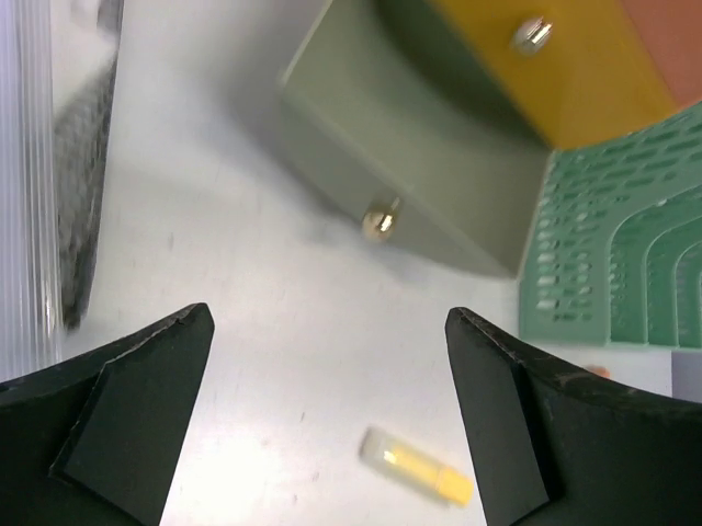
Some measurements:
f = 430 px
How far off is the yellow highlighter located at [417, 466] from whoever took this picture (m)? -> 0.340 m.
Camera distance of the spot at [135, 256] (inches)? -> Around 9.8 in.
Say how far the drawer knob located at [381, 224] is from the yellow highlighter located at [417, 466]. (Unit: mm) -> I'd say 198 mm.
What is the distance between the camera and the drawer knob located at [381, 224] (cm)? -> Roughly 28.2 cm from the viewpoint.
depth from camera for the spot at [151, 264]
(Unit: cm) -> Depth: 25.3 cm.
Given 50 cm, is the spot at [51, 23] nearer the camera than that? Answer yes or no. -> yes
